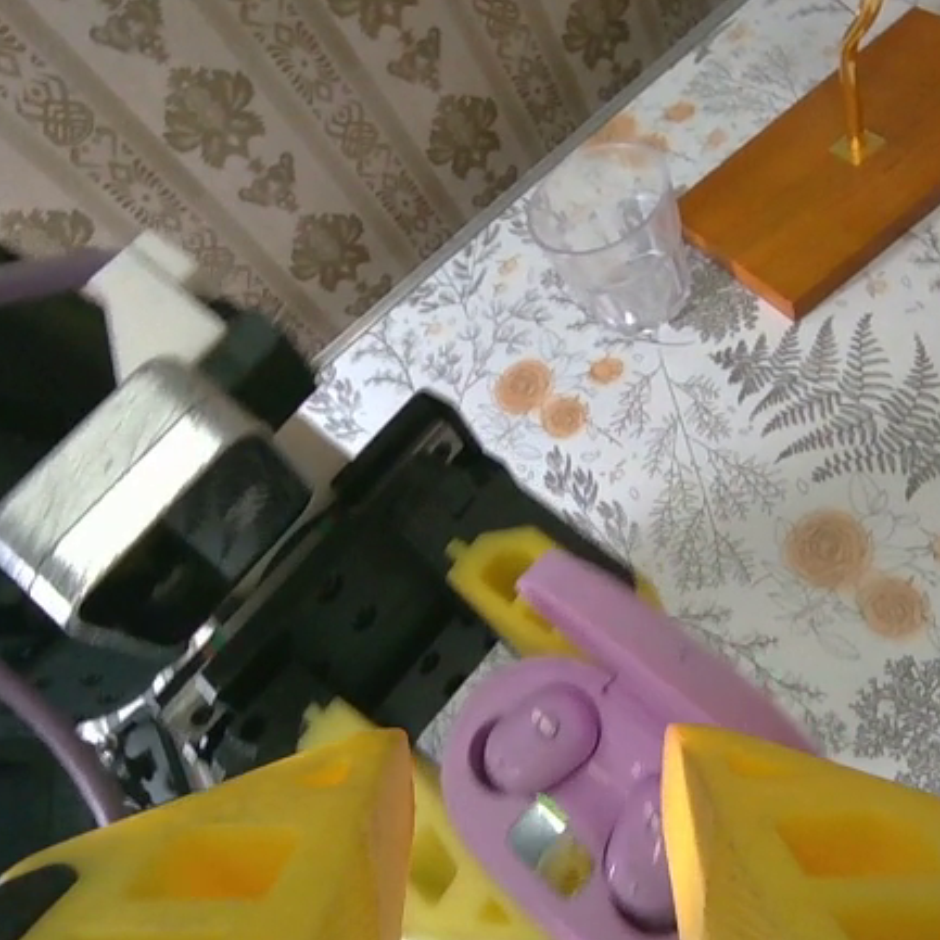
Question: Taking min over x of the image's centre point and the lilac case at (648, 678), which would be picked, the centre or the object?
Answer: the centre

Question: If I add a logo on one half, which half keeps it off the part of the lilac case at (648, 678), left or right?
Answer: left

